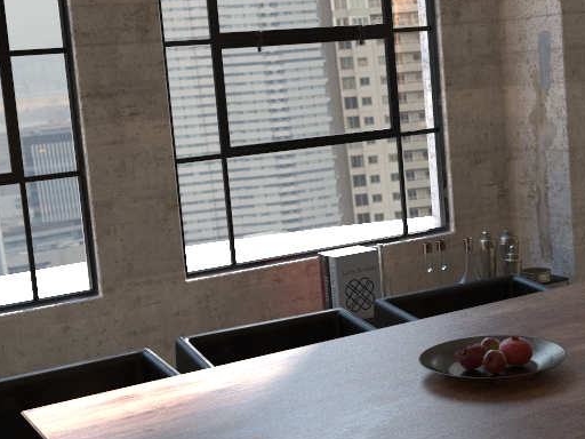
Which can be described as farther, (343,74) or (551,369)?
(343,74)

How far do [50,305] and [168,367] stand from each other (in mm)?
1850

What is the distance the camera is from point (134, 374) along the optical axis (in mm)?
3674

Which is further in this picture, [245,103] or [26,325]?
[245,103]

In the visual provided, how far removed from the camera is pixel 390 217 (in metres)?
6.13

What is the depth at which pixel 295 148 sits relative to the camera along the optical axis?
579cm

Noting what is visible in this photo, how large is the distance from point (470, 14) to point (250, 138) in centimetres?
165

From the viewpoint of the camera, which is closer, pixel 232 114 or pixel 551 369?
pixel 551 369

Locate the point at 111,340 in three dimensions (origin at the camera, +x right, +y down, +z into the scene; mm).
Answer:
(-935, 623, 5324)

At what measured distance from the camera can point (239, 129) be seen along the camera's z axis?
18.5 feet

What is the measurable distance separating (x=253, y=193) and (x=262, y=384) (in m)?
2.70

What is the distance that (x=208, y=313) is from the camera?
5.56 m

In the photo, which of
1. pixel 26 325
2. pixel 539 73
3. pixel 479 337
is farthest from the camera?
pixel 539 73

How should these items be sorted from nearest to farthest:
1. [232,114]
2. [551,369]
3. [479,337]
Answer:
[551,369], [479,337], [232,114]

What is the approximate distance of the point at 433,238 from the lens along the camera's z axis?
620 cm

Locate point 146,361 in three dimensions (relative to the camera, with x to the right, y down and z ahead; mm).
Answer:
(-516, 505, 3648)

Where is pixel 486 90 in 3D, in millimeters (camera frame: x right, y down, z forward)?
(1217, -807, 6294)

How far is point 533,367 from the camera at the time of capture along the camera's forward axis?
9.75 feet

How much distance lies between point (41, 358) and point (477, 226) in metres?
2.77

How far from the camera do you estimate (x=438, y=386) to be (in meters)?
2.90

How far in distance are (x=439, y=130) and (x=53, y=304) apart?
8.33 ft

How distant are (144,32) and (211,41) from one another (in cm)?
41

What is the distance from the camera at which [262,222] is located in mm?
5743
